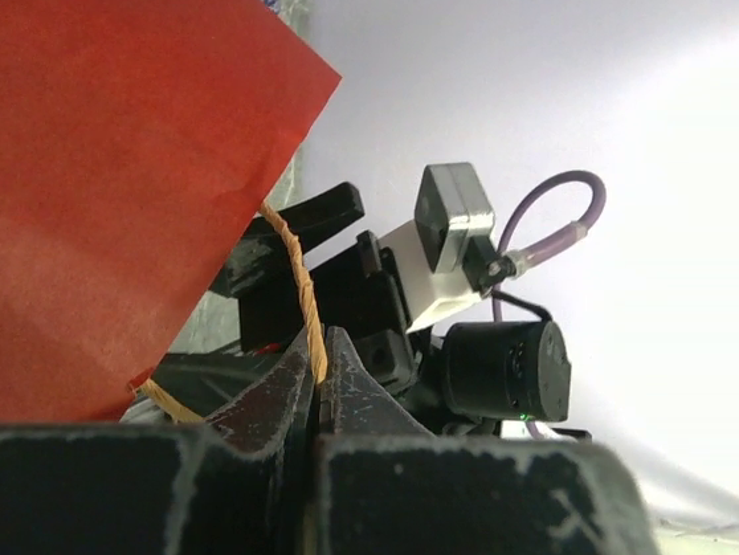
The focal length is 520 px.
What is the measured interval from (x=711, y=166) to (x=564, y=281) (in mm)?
244

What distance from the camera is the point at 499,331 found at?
30.1cm

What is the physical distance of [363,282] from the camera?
27.0 cm

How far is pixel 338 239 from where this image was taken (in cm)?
88.6

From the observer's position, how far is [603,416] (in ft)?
2.67

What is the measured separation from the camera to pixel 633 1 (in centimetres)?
71.0

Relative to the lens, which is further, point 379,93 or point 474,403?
point 379,93

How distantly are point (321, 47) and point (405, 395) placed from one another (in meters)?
0.70

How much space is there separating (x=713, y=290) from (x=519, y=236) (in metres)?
0.27

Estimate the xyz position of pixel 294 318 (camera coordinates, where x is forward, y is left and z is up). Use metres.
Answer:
(0.281, 0.041, -0.022)

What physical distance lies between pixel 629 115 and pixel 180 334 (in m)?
0.66

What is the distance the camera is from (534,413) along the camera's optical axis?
0.29 m

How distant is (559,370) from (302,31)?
2.230 feet

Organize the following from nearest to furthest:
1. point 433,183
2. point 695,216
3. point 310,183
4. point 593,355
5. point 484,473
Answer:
point 484,473 < point 433,183 < point 695,216 < point 593,355 < point 310,183

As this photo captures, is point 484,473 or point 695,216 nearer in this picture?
point 484,473

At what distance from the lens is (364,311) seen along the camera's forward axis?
26.0 centimetres

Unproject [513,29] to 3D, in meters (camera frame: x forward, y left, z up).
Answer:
(0.759, -0.210, 0.363)

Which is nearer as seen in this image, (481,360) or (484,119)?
(481,360)

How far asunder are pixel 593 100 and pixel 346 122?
0.37 meters

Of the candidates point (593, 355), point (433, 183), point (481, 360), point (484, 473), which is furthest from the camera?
point (593, 355)

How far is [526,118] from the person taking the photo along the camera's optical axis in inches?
30.34

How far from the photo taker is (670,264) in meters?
0.74

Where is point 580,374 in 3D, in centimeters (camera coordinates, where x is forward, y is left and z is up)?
(80.8, -32.4, -14.9)
